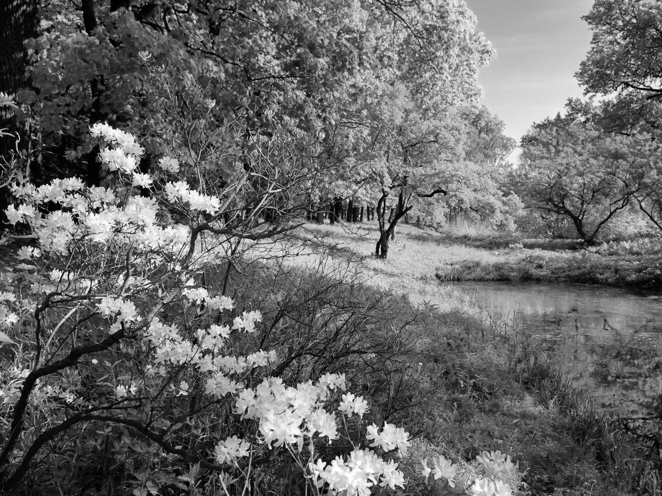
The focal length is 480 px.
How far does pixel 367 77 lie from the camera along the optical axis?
13.1 metres

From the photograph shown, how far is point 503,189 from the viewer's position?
28.3 m

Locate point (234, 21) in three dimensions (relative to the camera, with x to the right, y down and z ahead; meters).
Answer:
(-1.69, -4.03, 8.69)

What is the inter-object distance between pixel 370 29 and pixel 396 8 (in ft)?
3.17

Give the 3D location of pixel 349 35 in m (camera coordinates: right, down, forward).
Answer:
(0.37, -4.12, 9.34)

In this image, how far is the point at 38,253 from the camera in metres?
2.51

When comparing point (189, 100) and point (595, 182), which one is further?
point (595, 182)

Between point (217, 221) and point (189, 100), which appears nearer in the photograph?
point (217, 221)

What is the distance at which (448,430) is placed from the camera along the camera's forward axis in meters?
4.38

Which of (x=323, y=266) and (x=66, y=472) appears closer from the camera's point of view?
(x=66, y=472)

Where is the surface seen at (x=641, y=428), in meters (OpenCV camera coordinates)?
(3.47, 2.02, 5.14)

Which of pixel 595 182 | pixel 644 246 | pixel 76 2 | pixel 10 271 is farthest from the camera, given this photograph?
pixel 595 182

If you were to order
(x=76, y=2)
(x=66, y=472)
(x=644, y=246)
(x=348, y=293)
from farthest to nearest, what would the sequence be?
1. (x=644, y=246)
2. (x=76, y=2)
3. (x=348, y=293)
4. (x=66, y=472)

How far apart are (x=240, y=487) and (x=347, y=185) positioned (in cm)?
807

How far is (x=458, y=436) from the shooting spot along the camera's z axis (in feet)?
14.2

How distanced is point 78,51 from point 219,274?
3.40 metres

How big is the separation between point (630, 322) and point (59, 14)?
14069mm

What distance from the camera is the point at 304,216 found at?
3.73m

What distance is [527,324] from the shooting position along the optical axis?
9995 mm

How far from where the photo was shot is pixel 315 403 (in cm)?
164

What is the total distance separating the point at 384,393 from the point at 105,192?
10.2 ft

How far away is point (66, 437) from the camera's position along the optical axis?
2.66 meters

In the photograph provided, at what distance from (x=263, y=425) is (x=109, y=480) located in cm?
158
